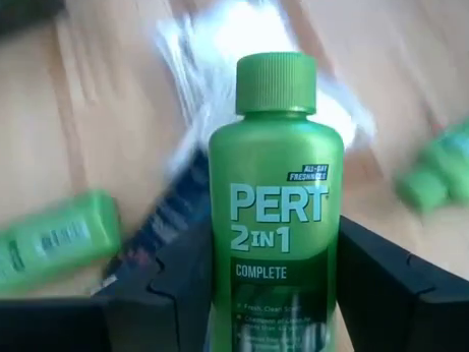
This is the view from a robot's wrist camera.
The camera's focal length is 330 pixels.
Prompt: In the image, to point at the green PERT bottle @ column 276, row 153, up or down for the end effector?
Response: up

Prompt: Please report the up or down distance, in the wrist camera image, between the gripper's pointing line and the ribbed cap @ column 276, row 73. In centimetres, please. Just the number. Use signs: + is down.
Response: -4.9

